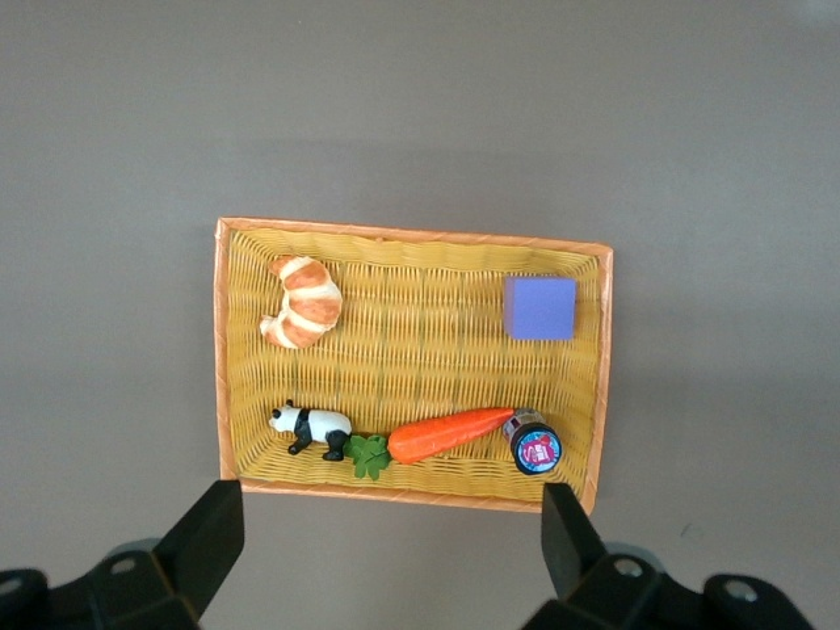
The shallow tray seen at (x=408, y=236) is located 0.37 m from the end effector's fingertips.
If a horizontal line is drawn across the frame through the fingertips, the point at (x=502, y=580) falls below it.
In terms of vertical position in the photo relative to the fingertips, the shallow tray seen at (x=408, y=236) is further up.
